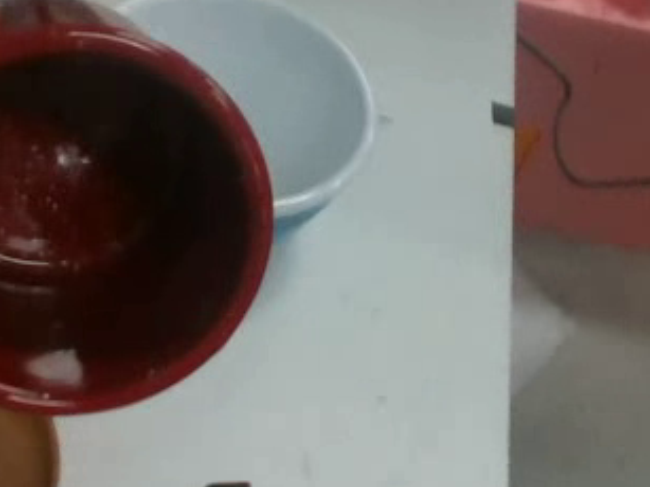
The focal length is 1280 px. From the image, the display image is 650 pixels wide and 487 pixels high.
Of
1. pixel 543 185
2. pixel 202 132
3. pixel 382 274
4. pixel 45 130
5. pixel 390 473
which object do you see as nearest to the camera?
pixel 202 132

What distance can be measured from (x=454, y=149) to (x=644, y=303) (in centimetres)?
79.2

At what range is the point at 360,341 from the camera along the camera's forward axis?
0.605m

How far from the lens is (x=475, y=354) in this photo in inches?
24.29

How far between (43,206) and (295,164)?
0.250m

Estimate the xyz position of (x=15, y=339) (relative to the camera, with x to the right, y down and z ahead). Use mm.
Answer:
(-84, 26, 347)

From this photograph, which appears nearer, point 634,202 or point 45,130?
point 45,130

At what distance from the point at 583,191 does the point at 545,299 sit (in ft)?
0.409

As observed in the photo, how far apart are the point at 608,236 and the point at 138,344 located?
1.164m

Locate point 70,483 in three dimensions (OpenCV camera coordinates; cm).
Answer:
(-10.5, 9.9, 52.6)

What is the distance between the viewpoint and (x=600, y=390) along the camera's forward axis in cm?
134.2

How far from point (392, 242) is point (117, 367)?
32.3 cm

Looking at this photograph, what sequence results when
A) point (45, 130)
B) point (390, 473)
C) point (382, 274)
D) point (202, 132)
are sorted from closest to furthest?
point (202, 132) < point (45, 130) < point (390, 473) < point (382, 274)

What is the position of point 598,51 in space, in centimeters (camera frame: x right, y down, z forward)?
(26.1, -18.3, 123.5)

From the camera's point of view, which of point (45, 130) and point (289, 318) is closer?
point (45, 130)

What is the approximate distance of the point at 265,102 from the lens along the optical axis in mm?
647

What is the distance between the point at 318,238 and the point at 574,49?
2.194 feet

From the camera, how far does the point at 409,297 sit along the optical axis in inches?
24.75

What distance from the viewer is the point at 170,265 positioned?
374mm

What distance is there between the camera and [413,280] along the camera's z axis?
63.6 centimetres

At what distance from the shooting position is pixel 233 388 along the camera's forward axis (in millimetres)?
573

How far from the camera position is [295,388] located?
1.904 ft

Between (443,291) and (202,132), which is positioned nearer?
(202,132)
